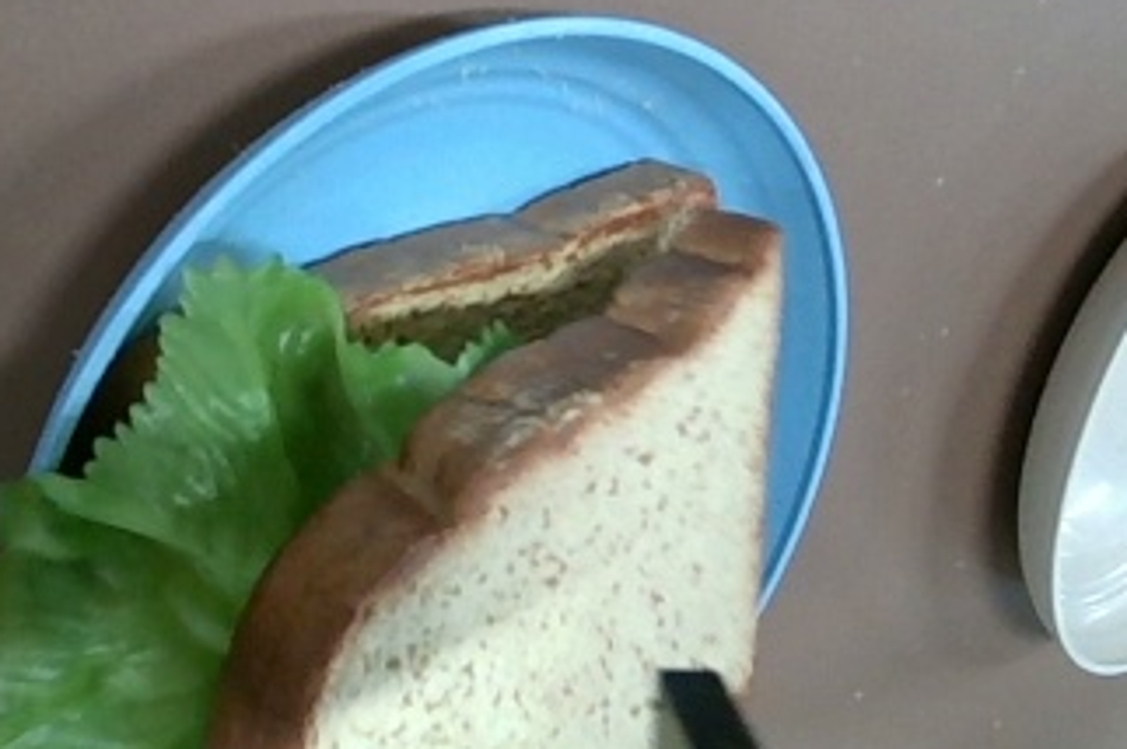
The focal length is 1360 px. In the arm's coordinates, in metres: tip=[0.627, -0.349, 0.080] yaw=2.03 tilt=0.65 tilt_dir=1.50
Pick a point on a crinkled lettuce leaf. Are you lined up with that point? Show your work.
Crinkled lettuce leaf: pixel (120, 600)
Where the gripper would land if lowered vertically: (91, 469)
Offset right in the image ≈ 0.001 m
Offset up in the image ≈ -0.021 m
Image right, in the arm's axes = (cos(yaw), sin(yaw)) = (cos(2.03), sin(2.03)) = (-0.443, 0.896)
Image up, in the arm's axes = (-sin(yaw), cos(yaw)) = (-0.896, -0.443)
Move = offset right × image right + offset up × image up = 0.001 × (-0.443, 0.896) + (-0.021) × (-0.896, -0.443) = (0.018, 0.010) m
Target = tip + move = (0.627, -0.349) + (0.018, 0.010) = (0.645, -0.339) m
Length of the move = √(0.018² + 0.010²) = 0.021 m
Lined up (within 0.02 m)? 0.021 ≥ 0.02, so no
